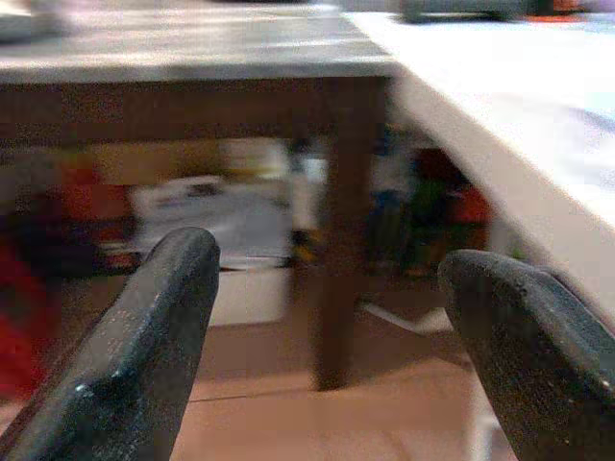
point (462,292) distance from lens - 9.3 cm.
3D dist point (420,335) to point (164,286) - 98.5 cm.
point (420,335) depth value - 97.3 cm.
